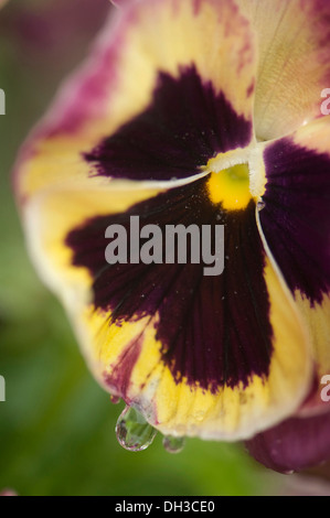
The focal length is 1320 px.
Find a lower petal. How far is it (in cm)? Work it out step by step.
Pixel: (177, 314)
Edge pixels: (35, 197), (291, 411)
Size in pixels = √((291 - 35)² + (411 - 197)²) = 334 px
Physical size ≈ 3.5 cm
Depth = focal length · physical size / size in pixels = 1320 · 3.5 / 334 = 13.8 cm
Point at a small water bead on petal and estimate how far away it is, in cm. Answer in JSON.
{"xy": [134, 431], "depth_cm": 14.5}
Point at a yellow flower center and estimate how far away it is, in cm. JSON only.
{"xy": [231, 187], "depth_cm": 13.7}
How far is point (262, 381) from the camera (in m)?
0.14
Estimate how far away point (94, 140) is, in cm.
12.1
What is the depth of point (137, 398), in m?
0.14
